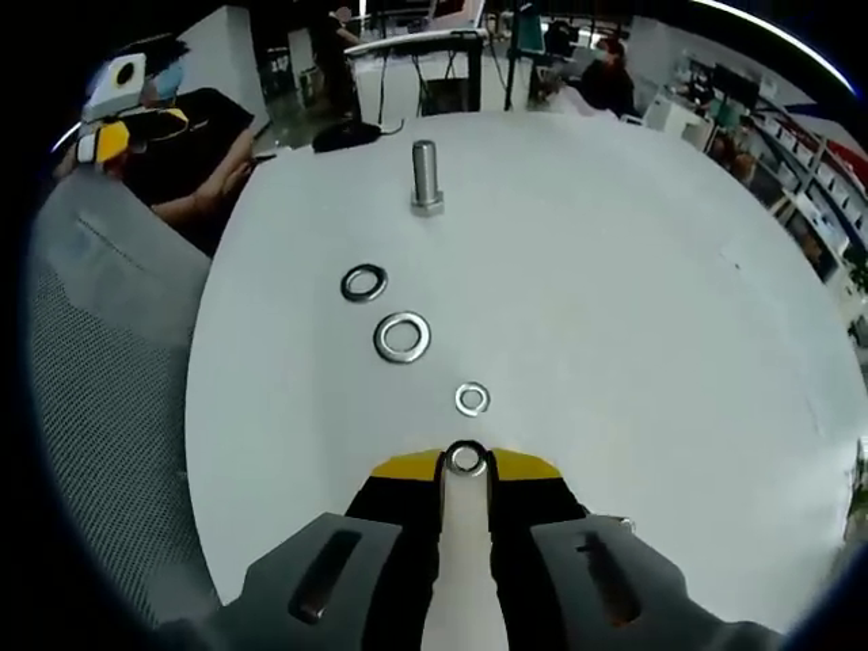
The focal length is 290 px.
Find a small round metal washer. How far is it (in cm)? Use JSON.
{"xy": [393, 356], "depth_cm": 17.3}
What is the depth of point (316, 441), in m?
0.14
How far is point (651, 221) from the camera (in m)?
0.26
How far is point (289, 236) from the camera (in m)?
0.24
